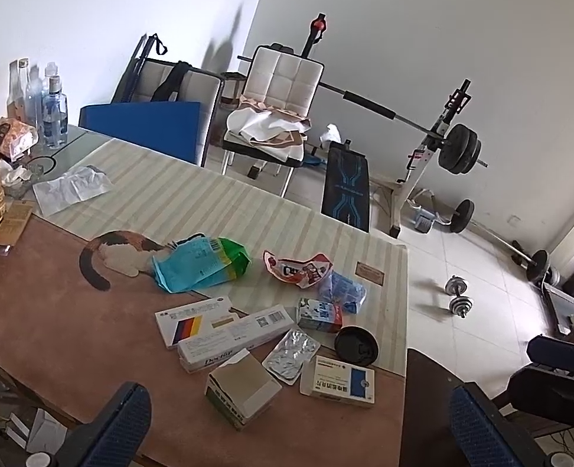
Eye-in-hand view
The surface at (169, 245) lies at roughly 73.1 cm from the camera.
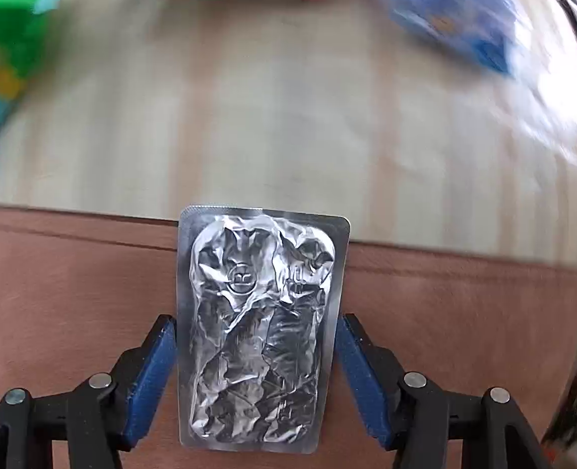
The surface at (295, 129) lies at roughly 12.3 cm from the camera.
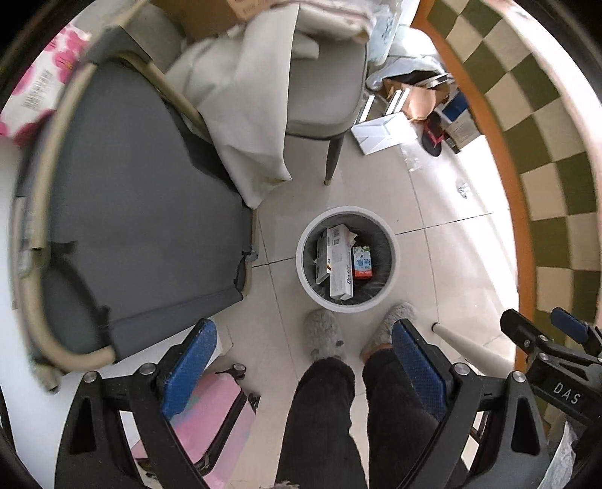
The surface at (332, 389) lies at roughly 49.8 cm from the camera.
